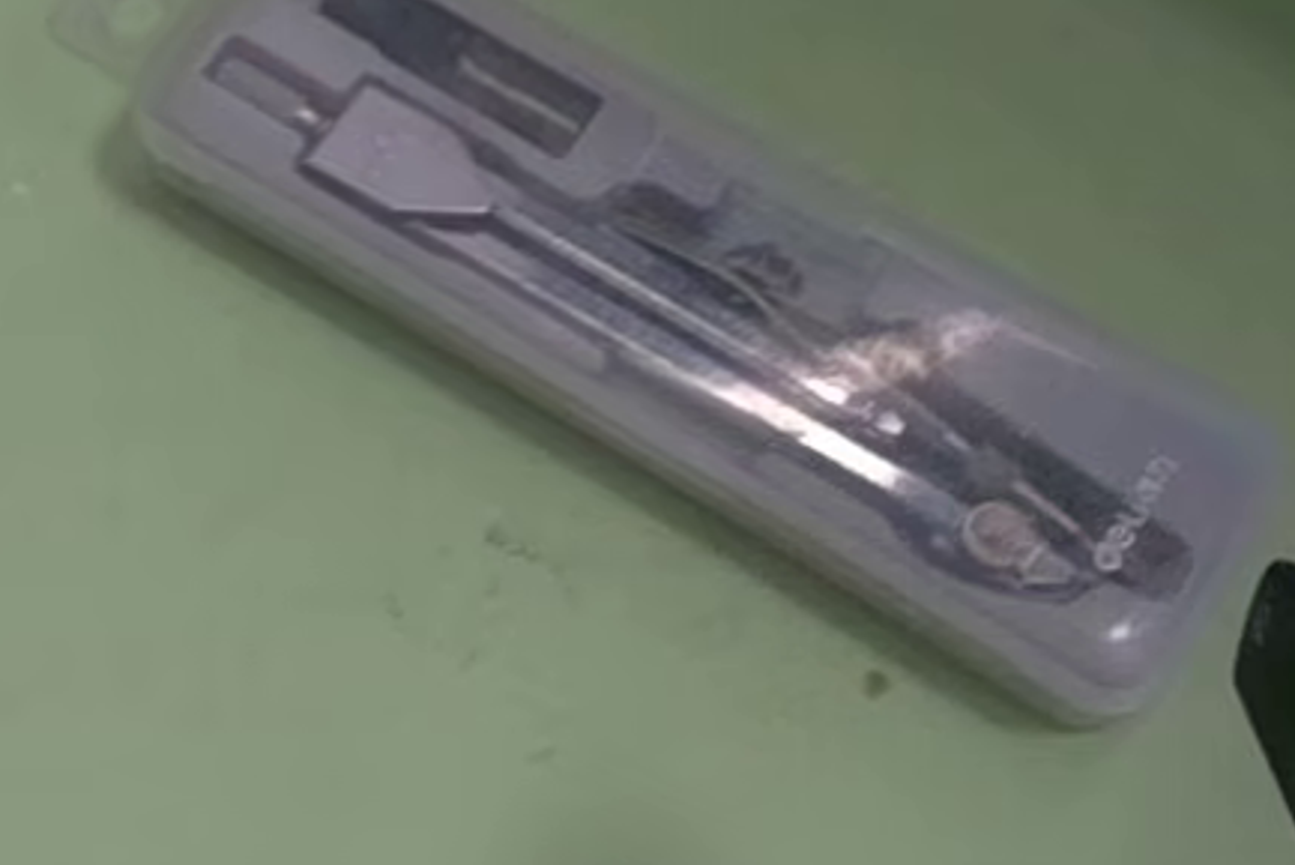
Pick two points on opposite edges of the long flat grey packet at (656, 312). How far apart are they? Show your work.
Real span ≈ 3.7 cm
Edge pixels: (586, 431), (756, 143)
Span in the image = √((756 - 586)² + (431 - 143)²) = 334 px
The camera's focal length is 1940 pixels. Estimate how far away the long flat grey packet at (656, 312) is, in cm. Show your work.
Distance from the camera = focal length · real span / span in the image = 1940 · 3.7 / 334 = 21.5 cm
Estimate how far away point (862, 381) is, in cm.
20.1
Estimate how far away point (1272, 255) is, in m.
0.215
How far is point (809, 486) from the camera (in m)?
0.198
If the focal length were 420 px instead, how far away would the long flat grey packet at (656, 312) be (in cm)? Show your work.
Distance from the camera = focal length · real span / span in the image = 420 · 3.7 / 334 = 4.7 cm
